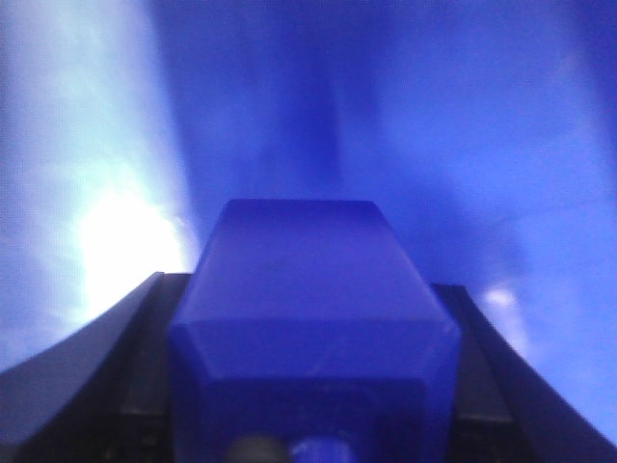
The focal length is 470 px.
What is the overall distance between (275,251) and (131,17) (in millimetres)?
142

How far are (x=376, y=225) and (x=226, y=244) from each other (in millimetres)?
33

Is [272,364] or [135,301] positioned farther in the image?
[135,301]

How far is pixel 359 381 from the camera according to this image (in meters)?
0.064

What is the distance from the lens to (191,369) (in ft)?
0.215

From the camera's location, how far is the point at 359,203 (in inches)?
5.16

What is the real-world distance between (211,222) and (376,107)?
0.264 ft

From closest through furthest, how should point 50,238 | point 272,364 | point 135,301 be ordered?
point 272,364 → point 135,301 → point 50,238

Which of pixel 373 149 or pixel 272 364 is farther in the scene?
pixel 373 149

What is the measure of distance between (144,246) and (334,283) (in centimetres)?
12.1

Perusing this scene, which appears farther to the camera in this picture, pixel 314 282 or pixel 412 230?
pixel 412 230

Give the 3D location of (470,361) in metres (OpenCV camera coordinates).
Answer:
(0.030, 0.026, 0.085)

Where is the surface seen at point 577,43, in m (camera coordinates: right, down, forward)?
(0.116, -0.070, 0.201)

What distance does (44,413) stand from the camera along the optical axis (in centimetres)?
6.3

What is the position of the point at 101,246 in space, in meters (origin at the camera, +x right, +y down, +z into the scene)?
(-0.074, 0.013, 0.181)

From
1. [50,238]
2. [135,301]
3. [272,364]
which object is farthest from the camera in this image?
[50,238]

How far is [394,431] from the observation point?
2.65 inches

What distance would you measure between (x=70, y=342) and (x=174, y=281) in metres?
0.031

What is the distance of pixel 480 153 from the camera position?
7.69 inches

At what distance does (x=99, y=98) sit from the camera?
7.32 inches

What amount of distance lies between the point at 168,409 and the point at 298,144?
5.14 inches

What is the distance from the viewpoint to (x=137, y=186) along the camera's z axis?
185 mm

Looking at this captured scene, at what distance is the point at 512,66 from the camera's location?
0.200m
